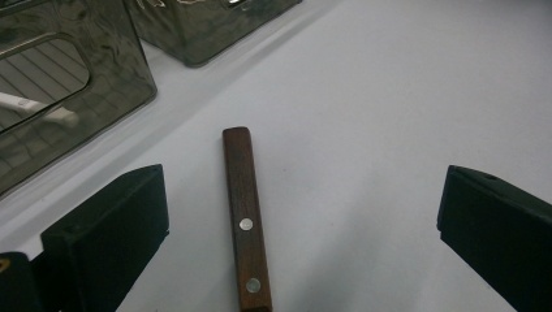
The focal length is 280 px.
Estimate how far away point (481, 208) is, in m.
0.07
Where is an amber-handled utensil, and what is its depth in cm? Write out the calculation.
Location: (251, 269)
Opposite edges: (232, 221), (261, 218)
Size in pixels = √((261 − 232)² + (221 − 218)²) = 29 px
Actual size ≈ 1.3 cm
Depth = focal length × actual size / size in pixels = 280 × 1.3 / 29 = 12.6 cm
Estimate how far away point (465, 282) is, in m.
0.13
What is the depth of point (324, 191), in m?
0.15
